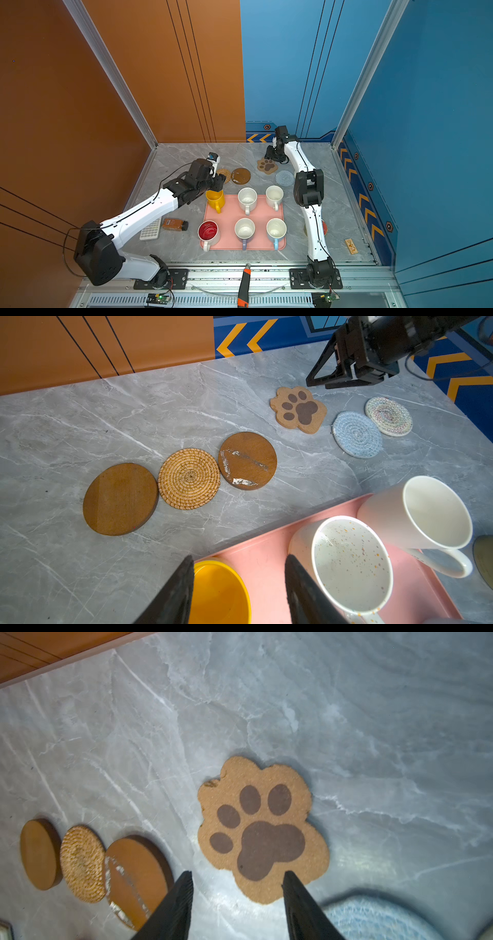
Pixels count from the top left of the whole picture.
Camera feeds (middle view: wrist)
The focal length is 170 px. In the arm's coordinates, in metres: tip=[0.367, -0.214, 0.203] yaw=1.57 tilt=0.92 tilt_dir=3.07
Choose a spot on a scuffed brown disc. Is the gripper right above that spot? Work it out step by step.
Scuffed brown disc: pixel (247, 461)
Going straight down, the gripper lands at: (230, 562)
Gap right in the image ≈ 0.032 m
Gap up in the image ≈ 0.152 m
Image right, in the arm's axes = (cos(yaw), sin(yaw)) = (cos(1.57), sin(1.57)) = (0.001, 1.000)
Image up, in the arm's axes = (-sin(yaw), cos(yaw)) = (-1.000, 0.001)
Move = gap right × image right + gap up × image up = 0.032 × (0.001, 1.000) + 0.152 × (-1.000, 0.001) = (-0.152, 0.032) m
Target = tip + move = (0.367, -0.214) + (-0.152, 0.032) = (0.215, -0.182) m
Length of the move = √((-0.152)² + 0.032²) = 0.155 m
Lined up (within 0.02 m)? 0.155 ≥ 0.02, so no
